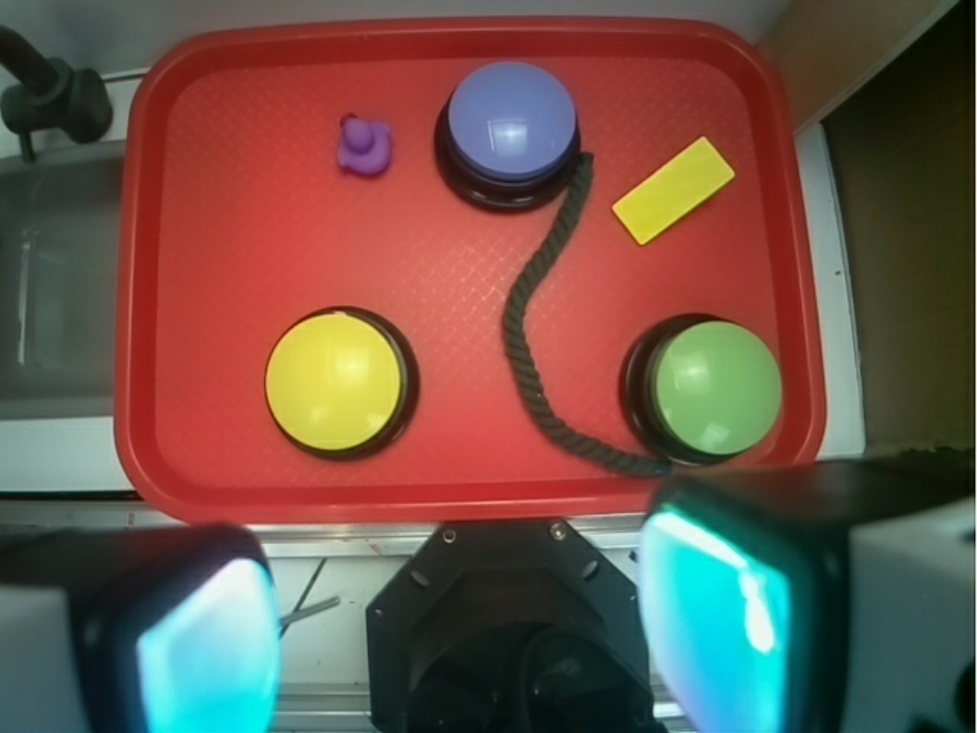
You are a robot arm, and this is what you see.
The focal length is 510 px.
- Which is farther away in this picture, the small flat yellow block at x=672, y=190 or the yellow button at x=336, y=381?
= small flat yellow block
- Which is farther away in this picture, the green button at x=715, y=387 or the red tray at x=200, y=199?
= red tray
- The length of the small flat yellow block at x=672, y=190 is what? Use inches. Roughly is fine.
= 3
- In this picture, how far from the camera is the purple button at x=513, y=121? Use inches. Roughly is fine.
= 11
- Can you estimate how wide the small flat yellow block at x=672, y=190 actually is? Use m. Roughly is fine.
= 0.03
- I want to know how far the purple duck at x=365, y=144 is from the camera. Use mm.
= 294
